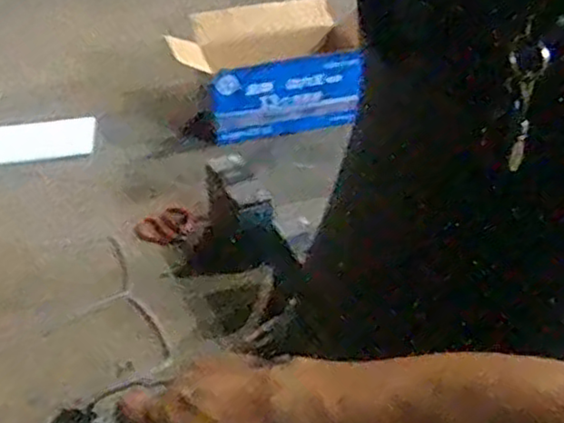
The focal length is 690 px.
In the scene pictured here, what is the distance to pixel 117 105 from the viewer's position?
79.49 inches

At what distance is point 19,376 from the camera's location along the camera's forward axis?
120.4cm

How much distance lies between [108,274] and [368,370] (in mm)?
1013

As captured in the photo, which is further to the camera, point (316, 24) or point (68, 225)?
point (316, 24)

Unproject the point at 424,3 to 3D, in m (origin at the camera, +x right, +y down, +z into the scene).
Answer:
(0.109, -0.159, 0.533)

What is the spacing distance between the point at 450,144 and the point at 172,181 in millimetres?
1051

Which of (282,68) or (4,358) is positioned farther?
(282,68)

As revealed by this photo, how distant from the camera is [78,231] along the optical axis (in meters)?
1.473

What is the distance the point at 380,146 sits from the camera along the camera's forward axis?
64.6 cm

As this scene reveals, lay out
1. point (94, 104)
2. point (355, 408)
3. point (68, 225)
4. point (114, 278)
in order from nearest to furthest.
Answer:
point (355, 408) < point (114, 278) < point (68, 225) < point (94, 104)

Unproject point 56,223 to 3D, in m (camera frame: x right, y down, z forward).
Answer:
(-0.493, 0.027, 1.499)

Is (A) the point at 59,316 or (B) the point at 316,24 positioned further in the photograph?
(B) the point at 316,24

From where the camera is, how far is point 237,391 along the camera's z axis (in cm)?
44.4

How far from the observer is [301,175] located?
1536 mm

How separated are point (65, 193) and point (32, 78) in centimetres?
52.0

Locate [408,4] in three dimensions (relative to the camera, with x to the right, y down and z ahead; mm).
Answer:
(98, -161, 542)

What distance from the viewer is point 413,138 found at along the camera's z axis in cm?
61.4

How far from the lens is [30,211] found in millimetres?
1537

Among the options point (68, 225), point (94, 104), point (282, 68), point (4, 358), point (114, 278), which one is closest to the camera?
point (4, 358)

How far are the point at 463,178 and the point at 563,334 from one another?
0.172 meters

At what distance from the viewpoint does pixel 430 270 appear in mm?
691

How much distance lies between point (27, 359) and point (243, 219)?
0.462m

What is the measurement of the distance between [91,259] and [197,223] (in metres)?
0.230
